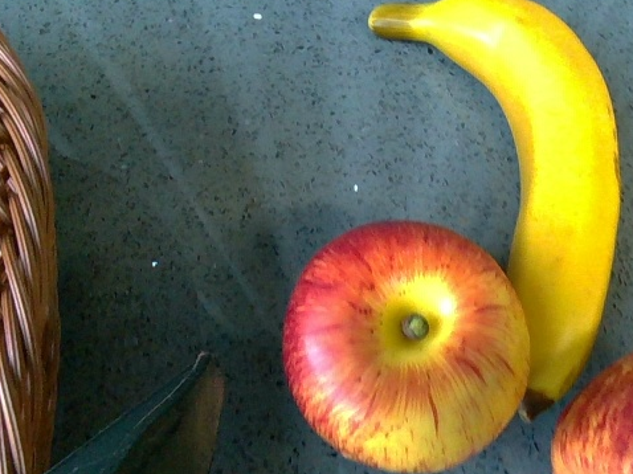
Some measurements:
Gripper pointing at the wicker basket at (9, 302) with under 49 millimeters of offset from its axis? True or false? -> False.
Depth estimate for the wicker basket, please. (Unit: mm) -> 123 millimeters.
